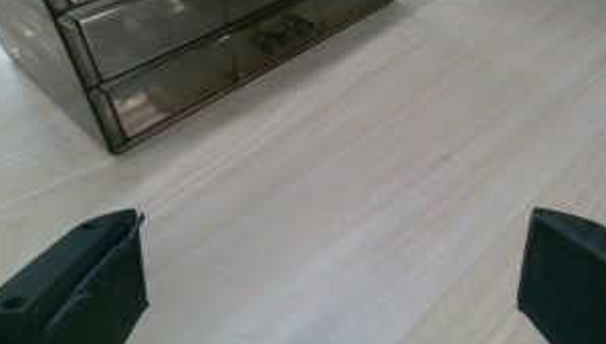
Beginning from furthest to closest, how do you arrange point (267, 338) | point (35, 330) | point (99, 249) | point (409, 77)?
point (409, 77) → point (267, 338) → point (99, 249) → point (35, 330)

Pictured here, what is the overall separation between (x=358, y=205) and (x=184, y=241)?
7.7cm

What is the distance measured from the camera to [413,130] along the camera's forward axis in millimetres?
232

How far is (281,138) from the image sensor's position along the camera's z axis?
226mm

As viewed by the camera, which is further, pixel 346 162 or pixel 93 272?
pixel 346 162

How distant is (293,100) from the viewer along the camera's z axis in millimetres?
247

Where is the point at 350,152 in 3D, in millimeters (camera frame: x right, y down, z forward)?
(23, -9, 220)

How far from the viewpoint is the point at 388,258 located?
7.02 inches

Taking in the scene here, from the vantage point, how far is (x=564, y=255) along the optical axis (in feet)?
0.273

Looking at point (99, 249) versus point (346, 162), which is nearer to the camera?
point (99, 249)

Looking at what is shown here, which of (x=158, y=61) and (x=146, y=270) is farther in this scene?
(x=158, y=61)

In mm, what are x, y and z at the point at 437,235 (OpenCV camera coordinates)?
(57, 27, 187)

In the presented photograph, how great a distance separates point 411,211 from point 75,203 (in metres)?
0.151

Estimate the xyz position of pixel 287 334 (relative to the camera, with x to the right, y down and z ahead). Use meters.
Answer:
(-0.006, 0.059, 0.155)

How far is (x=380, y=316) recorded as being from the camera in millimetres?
161

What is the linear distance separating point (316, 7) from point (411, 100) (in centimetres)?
8.1

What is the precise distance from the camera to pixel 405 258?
0.178 m

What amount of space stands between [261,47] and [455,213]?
0.139 m

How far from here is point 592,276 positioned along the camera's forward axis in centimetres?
7.7

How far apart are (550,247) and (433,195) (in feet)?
0.378

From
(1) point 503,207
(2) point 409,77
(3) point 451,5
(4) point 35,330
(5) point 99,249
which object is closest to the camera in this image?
(4) point 35,330

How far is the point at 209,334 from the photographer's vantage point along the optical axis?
154 millimetres

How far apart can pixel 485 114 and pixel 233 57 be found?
140mm
